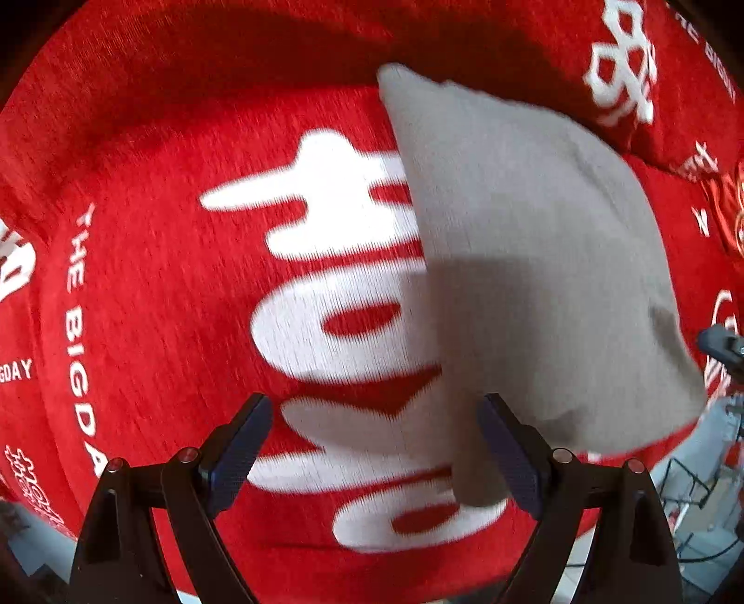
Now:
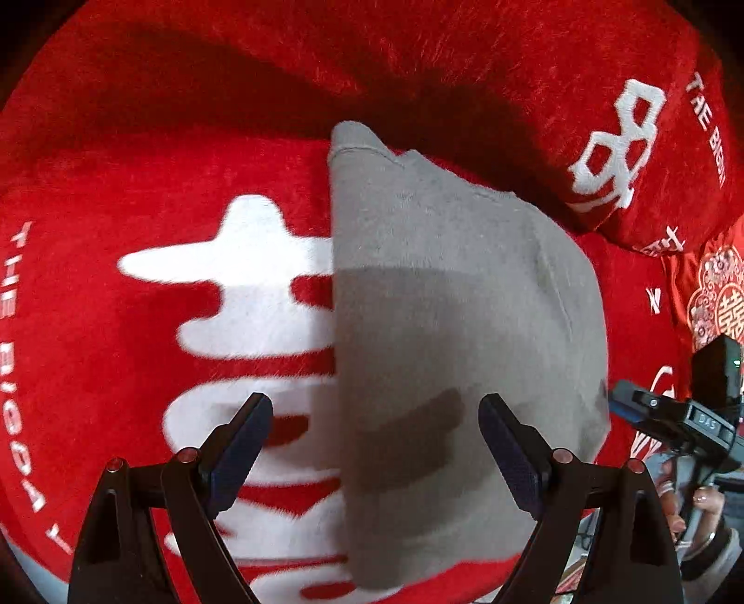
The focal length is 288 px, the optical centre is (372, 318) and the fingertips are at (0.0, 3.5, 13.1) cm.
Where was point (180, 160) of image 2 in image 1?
[246, 117]
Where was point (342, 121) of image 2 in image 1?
[384, 65]
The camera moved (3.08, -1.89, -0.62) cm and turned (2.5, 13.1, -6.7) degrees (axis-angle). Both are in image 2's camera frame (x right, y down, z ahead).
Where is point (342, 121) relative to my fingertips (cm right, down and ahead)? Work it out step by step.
Match in image 1: (384, 65)
Lens distortion: too large to triangulate
Depth by eye ≈ 17.5 cm
Right of the camera ≈ -2.3 cm
Down from the camera ≈ -14.6 cm
Offset = (right, down, depth) − fingertips = (-2.3, -14.6, 17.5) − (0.0, 3.5, 13.1) = (-2.3, -18.1, 4.4) cm
Between the fingers? no
